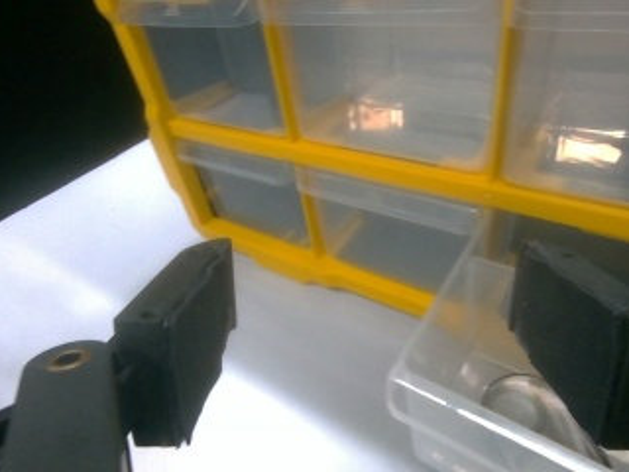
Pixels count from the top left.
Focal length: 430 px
If I'm looking through this camera, how far away is the drawer @ (468, 376) (inches)?
9.8 in.

Does the spot at (205, 168) or the organizer @ (390, 166) sit farther from the camera?
The spot at (205, 168).

Which is more close to camera, the spot at (472, 392) or the spot at (30, 22)?
The spot at (472, 392).

How far would I have to move to get from the organizer @ (390, 166) to the spot at (105, 65) in a straight line (inches)?
18.7 in.

What's the distance between the spot at (30, 22) and the drawer @ (468, 376) (inches)?
21.9 in.

how far away is the spot at (496, 398) from the camera in this shot
Give it in inches.
8.5 in.

Find how much deeper the spot at (254, 258) is than the spot at (333, 199) in this image. Give it in inches.
4.0 in.

Is the spot at (105, 65) less than 10 in from the camera? Yes or no?
No.

